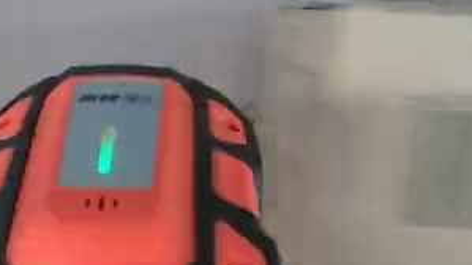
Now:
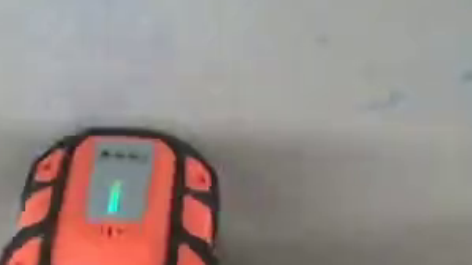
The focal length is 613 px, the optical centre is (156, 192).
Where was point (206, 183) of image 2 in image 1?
moved
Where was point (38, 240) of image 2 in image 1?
moved
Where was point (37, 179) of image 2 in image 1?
moved
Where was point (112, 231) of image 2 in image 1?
moved
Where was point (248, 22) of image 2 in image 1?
out of view
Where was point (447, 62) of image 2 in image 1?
out of view
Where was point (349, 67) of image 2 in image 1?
out of view
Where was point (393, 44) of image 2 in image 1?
out of view
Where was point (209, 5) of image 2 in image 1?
out of view
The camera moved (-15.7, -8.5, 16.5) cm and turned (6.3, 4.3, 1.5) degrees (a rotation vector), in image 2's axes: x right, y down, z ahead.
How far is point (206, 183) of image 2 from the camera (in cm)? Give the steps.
Same point in image 1: it moved, so can't triangulate
Depth by eye ~ 22.1 cm
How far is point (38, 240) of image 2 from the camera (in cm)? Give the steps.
Same point in image 1: it moved, so can't triangulate
Depth by eye ~ 18.7 cm
